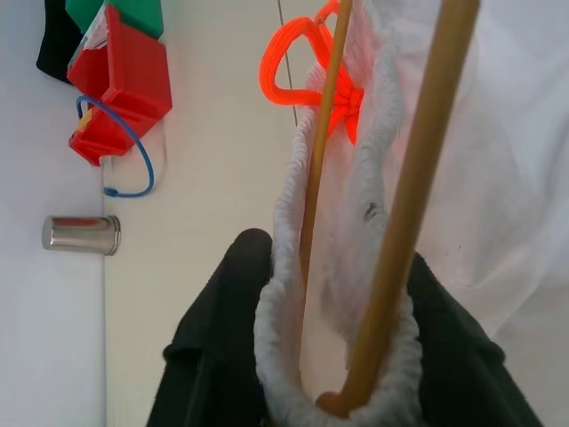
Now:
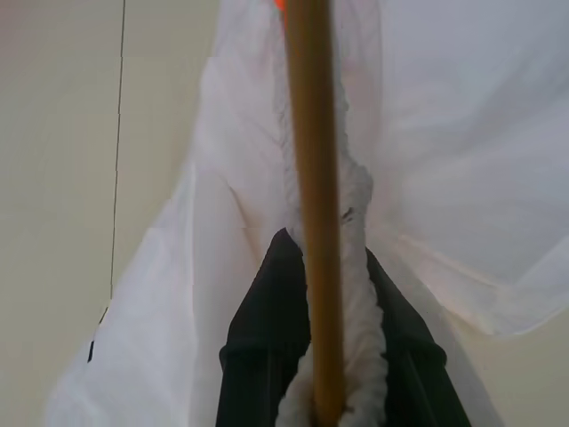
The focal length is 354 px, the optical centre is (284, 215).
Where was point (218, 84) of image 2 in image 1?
[448, 189]
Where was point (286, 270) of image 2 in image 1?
on the gripper
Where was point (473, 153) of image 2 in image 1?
out of view
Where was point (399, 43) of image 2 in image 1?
out of view
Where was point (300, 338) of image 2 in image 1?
on the gripper
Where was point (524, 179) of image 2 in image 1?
out of view
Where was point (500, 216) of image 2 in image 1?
out of view
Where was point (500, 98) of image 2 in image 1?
out of view
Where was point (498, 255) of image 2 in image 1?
out of view
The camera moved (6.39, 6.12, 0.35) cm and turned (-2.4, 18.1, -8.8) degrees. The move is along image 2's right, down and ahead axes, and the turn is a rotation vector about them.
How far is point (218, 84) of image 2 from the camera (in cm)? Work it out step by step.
Same point in image 1: (448, 189)
Lens distortion: small
With the camera's turn undone = (448, 189) rotated by (2.4, -18.1, 8.8) degrees = (329, 192)
Parallax in x = 329 - 218 = 111 px
Pixels from centre = 329 - 284 = 45 px
Depth = (focal length * move right - pixels from centre * move ahead) / parallax = (354 * 6.39 - 45 * 0.35) / 111 = (2262.06 - 15.75) / 111 = 2246.31 / 111 = 20.2 cm
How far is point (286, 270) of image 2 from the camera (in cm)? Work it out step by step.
Same point in image 1: it moves with the camera, so can't triangulate
Depth by eye ~ 7.0 cm
